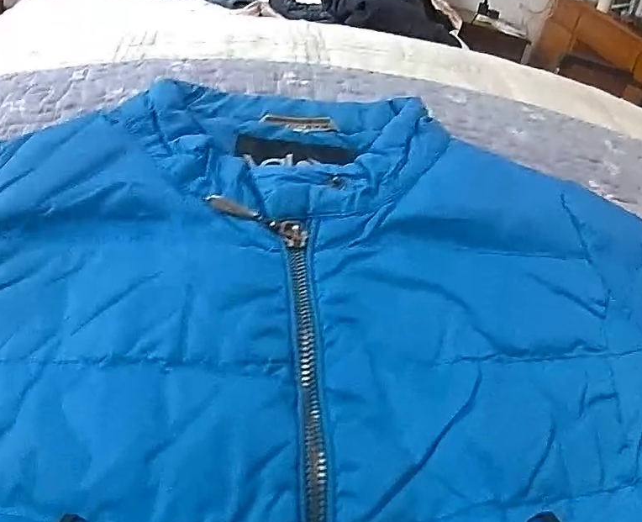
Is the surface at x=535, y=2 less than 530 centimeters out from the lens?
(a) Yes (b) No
a
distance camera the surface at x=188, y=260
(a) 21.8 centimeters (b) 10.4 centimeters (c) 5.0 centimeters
a
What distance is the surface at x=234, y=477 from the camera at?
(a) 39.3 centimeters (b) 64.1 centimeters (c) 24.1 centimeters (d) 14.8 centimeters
d
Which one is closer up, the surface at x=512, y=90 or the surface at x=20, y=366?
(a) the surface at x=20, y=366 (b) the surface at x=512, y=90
a
